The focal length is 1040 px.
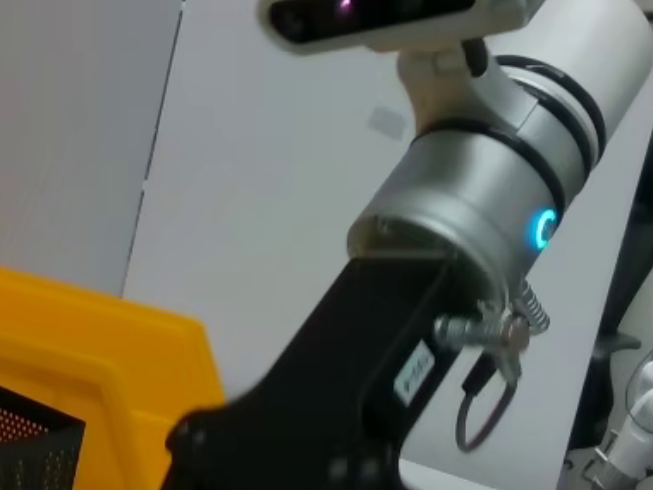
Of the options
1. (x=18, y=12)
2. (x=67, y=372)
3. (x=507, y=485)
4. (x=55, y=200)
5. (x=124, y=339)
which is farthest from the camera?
(x=507, y=485)

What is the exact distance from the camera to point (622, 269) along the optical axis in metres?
2.48

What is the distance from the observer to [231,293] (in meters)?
0.90

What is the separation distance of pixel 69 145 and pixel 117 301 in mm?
214

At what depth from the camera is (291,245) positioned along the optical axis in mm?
891

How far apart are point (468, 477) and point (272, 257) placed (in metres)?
0.24

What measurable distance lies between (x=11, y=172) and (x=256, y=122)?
0.24 meters

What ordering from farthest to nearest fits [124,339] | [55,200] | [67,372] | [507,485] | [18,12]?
[507,485]
[55,200]
[18,12]
[124,339]
[67,372]

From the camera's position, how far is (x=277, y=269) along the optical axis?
89.5 centimetres

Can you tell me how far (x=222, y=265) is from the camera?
90.3 cm

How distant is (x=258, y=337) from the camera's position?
2.960 feet

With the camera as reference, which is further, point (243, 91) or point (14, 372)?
point (243, 91)

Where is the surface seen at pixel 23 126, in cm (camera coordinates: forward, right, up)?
(70.9, -20.7, 8.1)

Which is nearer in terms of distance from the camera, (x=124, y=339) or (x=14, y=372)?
(x=14, y=372)

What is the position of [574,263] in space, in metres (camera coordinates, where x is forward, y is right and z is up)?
(0.854, 0.199, -0.015)

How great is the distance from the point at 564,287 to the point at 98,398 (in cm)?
48.9

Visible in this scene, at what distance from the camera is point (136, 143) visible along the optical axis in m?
0.88

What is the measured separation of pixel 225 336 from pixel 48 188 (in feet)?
0.73

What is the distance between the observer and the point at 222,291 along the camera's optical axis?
905 millimetres

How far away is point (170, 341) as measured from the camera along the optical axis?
591 mm

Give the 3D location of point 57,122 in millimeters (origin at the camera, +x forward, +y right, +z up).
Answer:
(750, -194, 88)

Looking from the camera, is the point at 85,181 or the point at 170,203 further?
the point at 170,203

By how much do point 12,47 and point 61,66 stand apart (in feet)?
0.21
